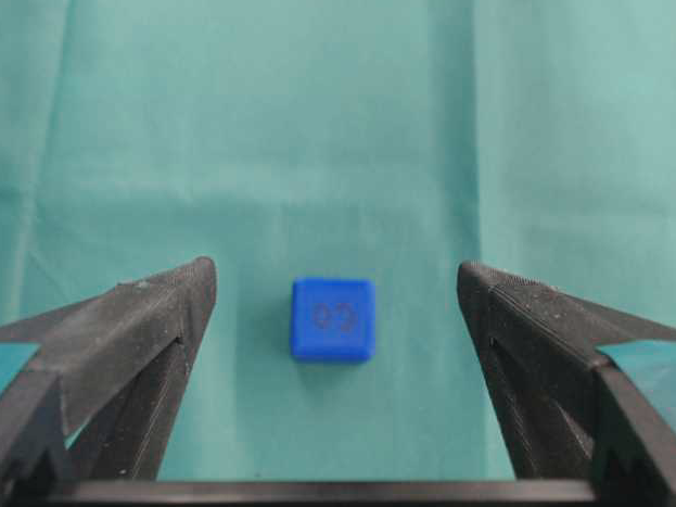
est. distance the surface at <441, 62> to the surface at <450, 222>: 9.6 cm
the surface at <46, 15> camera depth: 39.5 cm
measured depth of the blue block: 32.1 cm
